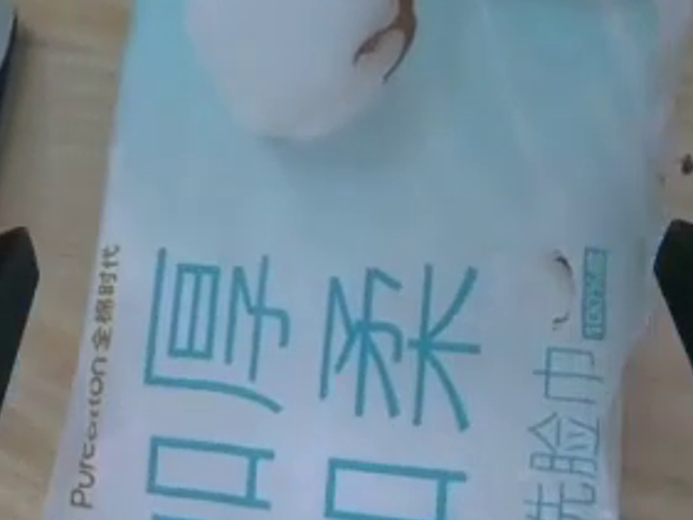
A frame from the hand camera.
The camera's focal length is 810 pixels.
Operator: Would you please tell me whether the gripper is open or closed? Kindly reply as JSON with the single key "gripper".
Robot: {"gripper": "open"}
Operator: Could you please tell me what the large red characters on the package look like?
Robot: The large characters on the package are actually teal, not red, and are drawn in thin strokes.
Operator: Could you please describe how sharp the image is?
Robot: Somewhat blurry and soft.
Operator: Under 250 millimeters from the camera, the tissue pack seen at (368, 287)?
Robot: yes
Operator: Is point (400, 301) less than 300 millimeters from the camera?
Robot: yes
